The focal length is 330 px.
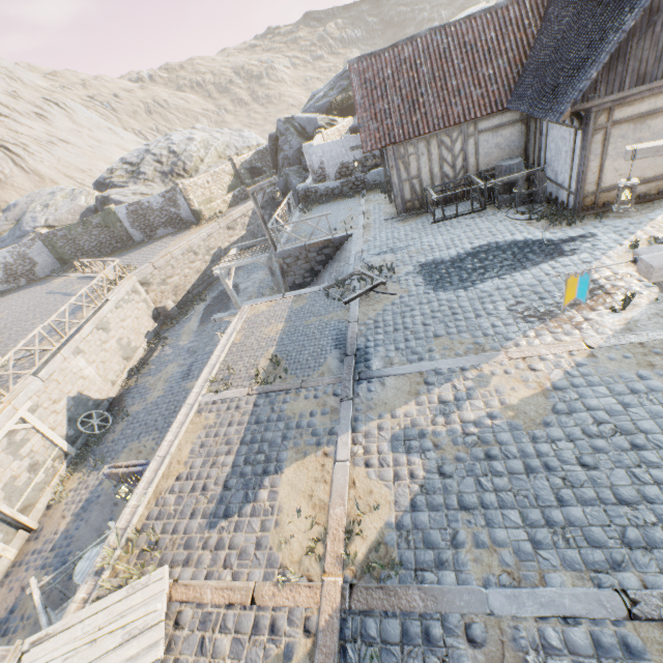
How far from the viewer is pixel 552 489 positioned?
4.72m

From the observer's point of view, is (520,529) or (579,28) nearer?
(520,529)

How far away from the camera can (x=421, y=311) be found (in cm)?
893

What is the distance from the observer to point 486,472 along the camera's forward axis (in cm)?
516

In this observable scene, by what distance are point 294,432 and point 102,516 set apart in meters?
8.65

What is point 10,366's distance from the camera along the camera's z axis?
1215cm

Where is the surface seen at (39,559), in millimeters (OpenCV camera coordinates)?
(-8934, 6998, 10156)

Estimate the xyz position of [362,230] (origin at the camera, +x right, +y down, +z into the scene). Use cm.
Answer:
(136, -451, 1480)

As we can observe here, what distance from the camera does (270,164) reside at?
32.6 metres

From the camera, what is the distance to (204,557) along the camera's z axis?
539cm

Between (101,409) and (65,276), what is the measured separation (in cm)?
1648

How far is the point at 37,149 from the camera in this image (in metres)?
50.1

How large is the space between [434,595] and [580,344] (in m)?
5.30

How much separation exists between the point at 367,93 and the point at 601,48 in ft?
26.8

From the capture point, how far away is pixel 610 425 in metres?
5.18

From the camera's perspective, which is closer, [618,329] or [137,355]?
[618,329]

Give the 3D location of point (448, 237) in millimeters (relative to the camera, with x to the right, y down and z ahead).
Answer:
(4186, -3367, 11906)

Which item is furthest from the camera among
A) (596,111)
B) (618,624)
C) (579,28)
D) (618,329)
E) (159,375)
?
(159,375)

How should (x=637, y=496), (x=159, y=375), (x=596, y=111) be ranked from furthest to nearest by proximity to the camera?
(x=159, y=375), (x=596, y=111), (x=637, y=496)

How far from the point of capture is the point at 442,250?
11.3m

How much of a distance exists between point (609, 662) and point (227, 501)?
17.9 feet

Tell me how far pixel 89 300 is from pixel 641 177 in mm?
24532

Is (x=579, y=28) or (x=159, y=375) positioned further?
(x=159, y=375)
